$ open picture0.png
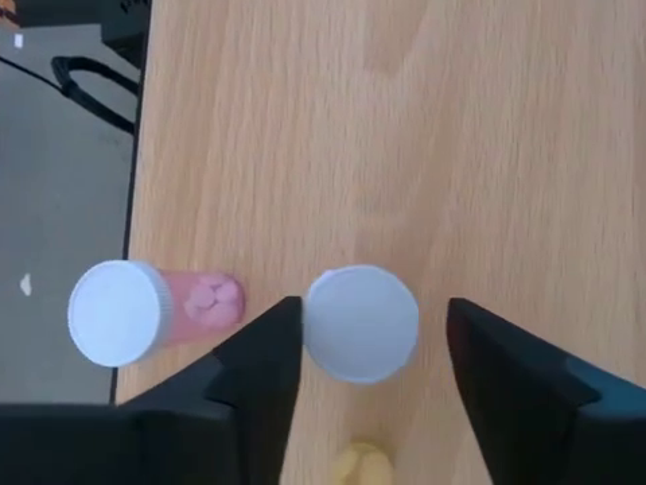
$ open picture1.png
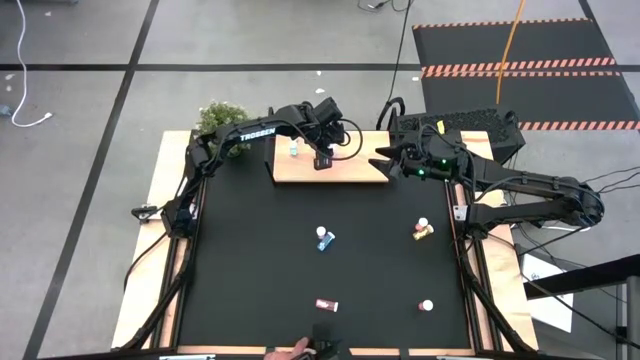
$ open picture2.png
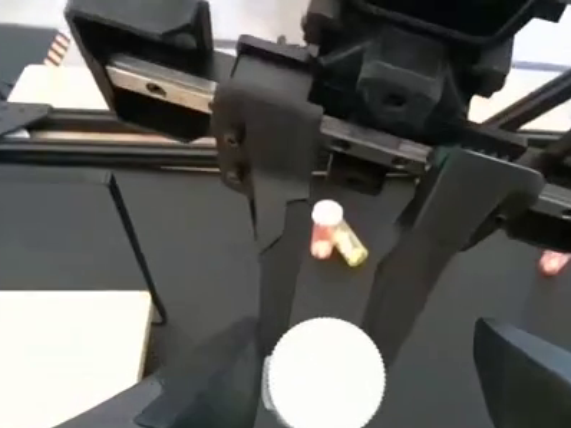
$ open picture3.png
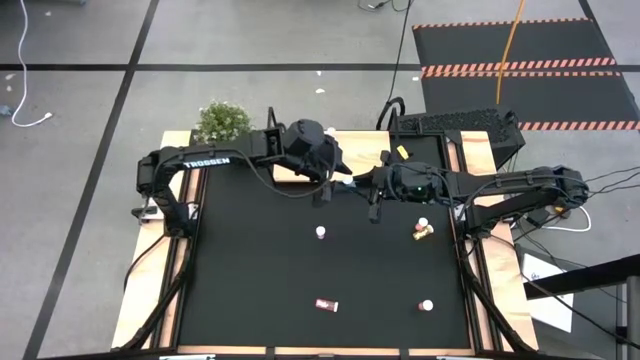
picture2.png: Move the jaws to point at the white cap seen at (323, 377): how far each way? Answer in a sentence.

Translate 0.011 m to the left and 0.005 m down.

